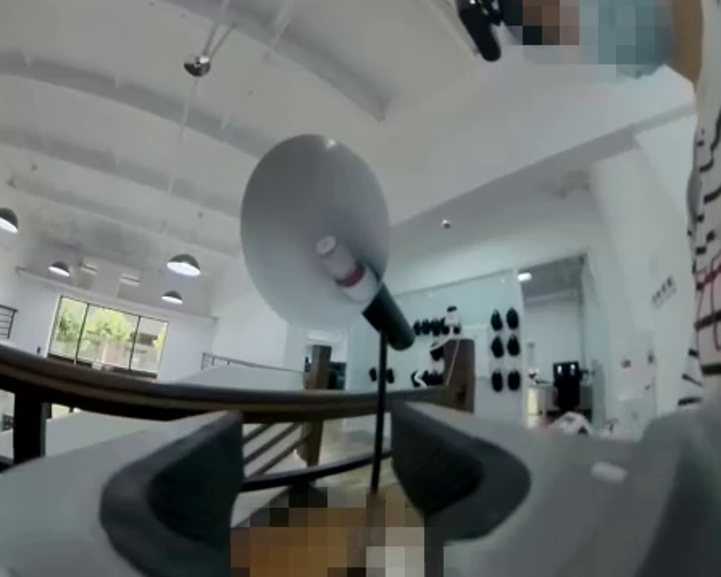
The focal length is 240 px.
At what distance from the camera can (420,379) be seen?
12.474 ft

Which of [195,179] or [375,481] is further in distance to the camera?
[195,179]

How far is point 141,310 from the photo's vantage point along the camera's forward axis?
15.556ft

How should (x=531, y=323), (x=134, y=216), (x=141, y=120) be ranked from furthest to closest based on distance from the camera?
1. (x=531, y=323)
2. (x=134, y=216)
3. (x=141, y=120)

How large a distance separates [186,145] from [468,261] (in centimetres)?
450.0

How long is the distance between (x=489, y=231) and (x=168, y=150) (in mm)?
4925

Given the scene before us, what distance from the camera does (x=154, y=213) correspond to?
141.06 inches

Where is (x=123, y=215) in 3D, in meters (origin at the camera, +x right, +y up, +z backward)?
(-4.613, 1.521, -3.314)

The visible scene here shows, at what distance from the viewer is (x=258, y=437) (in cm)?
176.8

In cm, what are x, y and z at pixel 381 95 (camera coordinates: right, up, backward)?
(31.2, 212.9, -232.4)

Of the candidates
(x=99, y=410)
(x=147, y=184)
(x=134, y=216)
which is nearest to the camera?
(x=99, y=410)

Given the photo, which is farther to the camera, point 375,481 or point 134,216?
point 134,216

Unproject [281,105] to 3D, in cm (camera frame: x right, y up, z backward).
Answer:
(-85.4, 220.7, -239.2)

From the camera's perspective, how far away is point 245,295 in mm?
4597

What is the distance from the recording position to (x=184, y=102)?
2.083 meters

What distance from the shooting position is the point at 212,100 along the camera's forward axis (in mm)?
2149

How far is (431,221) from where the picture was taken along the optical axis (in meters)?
1.909

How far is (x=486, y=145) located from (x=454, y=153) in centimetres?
25.5

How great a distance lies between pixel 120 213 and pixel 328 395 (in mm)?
5606

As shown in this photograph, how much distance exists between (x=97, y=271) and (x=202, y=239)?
2915mm

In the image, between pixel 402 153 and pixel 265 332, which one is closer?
pixel 402 153

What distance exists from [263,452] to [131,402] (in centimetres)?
190.0

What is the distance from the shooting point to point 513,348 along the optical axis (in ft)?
10.081
